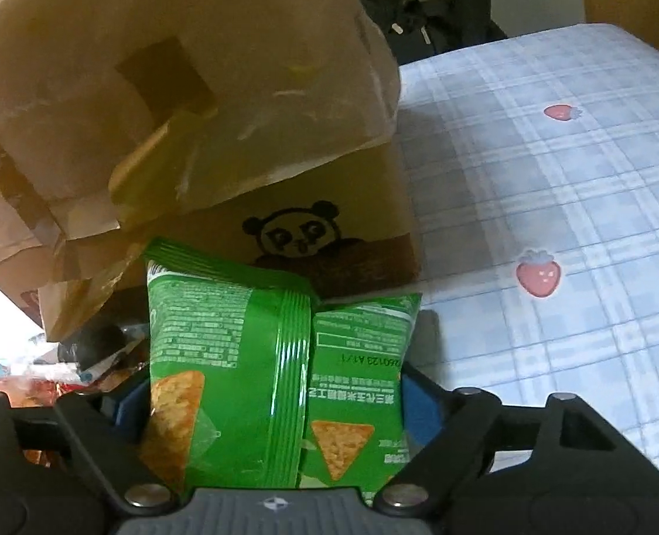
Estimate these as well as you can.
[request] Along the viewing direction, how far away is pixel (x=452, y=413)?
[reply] Around 9.5 centimetres.
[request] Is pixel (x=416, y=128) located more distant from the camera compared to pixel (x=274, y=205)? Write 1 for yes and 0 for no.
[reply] 1
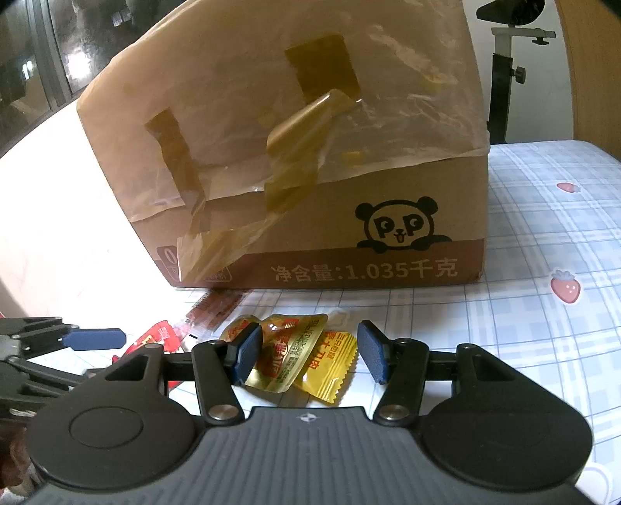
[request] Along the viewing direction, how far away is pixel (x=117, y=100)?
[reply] Around 15.6 centimetres.
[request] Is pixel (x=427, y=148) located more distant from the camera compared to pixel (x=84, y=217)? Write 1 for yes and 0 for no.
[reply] 0
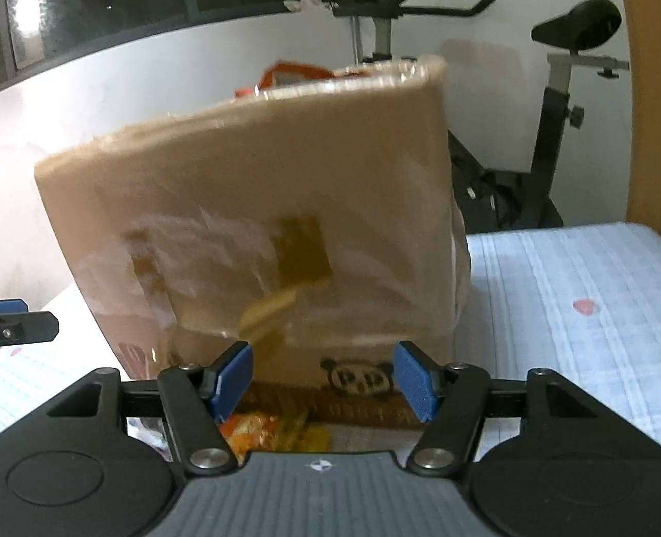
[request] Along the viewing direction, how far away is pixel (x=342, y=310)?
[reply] Around 20.2 centimetres.
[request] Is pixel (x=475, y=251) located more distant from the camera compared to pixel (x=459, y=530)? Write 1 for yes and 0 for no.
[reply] 1
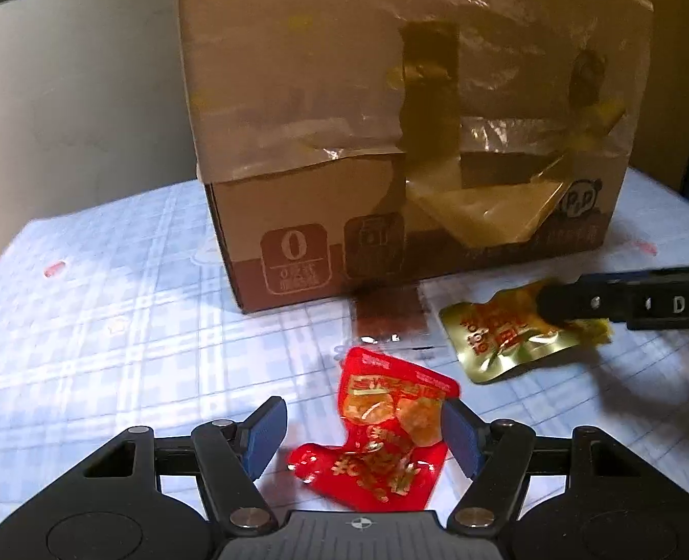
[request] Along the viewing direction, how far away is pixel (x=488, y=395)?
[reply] Around 18.0 centimetres.
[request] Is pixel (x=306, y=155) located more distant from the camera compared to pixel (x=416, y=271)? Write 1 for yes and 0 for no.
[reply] 0
